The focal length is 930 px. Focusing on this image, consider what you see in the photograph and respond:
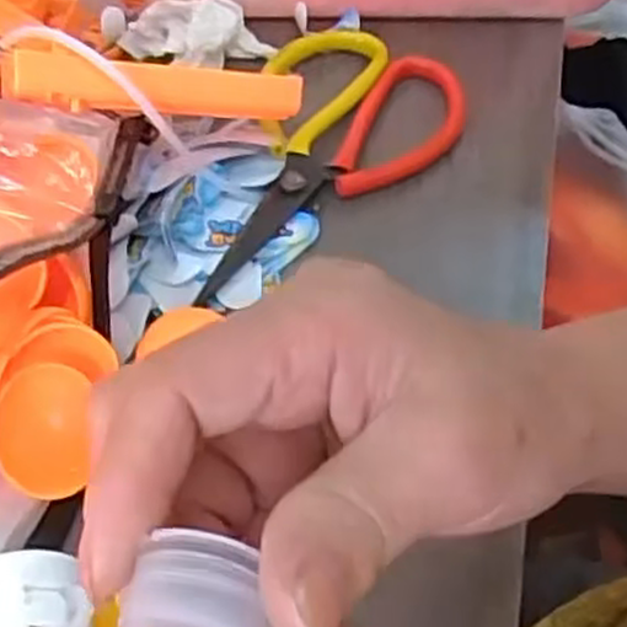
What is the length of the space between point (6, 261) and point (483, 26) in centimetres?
29.4

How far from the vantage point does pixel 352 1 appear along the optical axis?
0.445 m

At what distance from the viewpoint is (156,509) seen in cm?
16.5

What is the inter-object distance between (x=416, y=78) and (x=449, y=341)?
270 mm

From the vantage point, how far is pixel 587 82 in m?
0.667

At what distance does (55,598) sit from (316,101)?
11.54 inches

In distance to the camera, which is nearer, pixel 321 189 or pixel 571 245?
pixel 321 189

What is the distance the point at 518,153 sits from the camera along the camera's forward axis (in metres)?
0.405

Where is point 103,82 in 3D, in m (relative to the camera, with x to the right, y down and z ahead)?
(-0.074, -0.081, 0.326)

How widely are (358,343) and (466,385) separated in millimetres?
23

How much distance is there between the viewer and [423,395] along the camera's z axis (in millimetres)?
178

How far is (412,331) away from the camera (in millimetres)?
183

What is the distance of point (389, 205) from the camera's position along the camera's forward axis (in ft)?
1.245

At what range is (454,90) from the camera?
401 mm

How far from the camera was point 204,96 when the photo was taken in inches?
13.61

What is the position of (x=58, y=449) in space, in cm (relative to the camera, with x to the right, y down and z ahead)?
(-8.0, 4.2, 28.9)

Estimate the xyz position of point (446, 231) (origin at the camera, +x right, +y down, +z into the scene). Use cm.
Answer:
(5.1, -3.2, 36.5)

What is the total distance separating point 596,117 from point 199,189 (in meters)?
0.322

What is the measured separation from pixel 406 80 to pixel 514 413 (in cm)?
27.5
